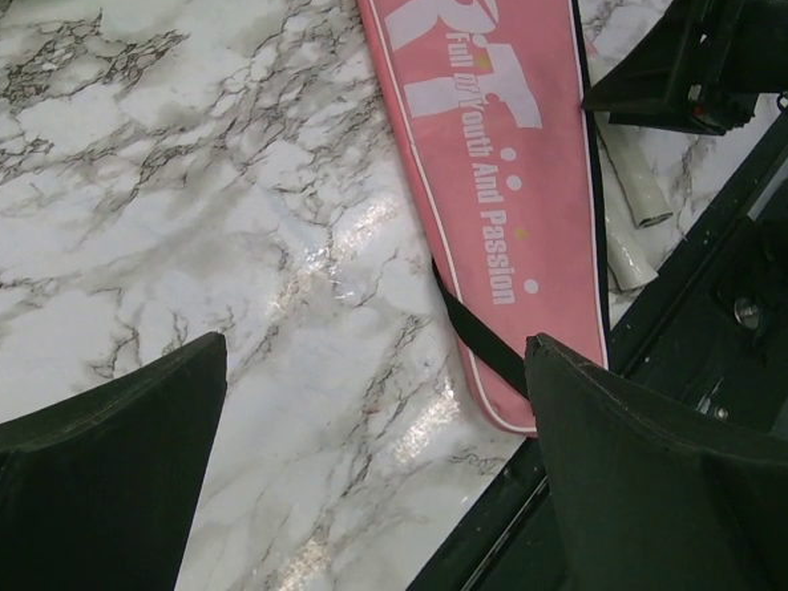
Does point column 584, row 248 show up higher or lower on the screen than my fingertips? higher
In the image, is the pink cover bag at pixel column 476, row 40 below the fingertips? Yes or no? no
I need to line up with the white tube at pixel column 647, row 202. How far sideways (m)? 0.217 right
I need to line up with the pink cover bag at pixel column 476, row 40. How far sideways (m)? 0.069 right
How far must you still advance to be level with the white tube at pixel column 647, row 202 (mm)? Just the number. 248
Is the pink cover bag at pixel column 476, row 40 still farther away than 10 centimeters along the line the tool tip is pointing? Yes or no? yes
